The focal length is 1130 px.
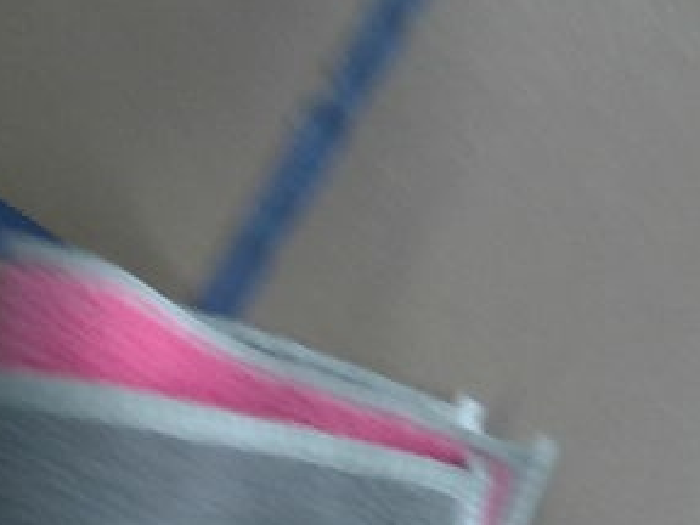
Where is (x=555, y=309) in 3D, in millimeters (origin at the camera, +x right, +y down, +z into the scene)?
(45, 11, 256)

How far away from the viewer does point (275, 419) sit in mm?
224

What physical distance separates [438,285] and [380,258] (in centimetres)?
1.5

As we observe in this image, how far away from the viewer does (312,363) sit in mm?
236

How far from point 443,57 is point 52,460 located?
118 mm

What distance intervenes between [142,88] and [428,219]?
66 mm

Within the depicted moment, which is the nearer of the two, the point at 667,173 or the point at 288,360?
the point at 288,360

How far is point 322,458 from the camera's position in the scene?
0.220 metres

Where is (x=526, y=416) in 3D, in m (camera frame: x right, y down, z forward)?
(0.039, 0.034, 0.253)

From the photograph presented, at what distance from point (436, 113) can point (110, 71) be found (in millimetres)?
69

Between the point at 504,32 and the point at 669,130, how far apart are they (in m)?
0.045

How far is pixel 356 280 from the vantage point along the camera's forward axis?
9.46 inches

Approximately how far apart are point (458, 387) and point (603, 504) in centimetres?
4.6

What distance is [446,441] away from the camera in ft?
0.794

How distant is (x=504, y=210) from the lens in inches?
9.90

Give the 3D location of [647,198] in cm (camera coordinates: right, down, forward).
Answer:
(6.6, -1.4, 26.3)

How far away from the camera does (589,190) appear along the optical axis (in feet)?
0.847

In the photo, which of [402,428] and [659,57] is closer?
[402,428]

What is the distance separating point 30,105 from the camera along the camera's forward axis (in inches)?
8.58

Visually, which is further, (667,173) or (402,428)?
(667,173)

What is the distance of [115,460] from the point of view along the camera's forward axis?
0.656ft
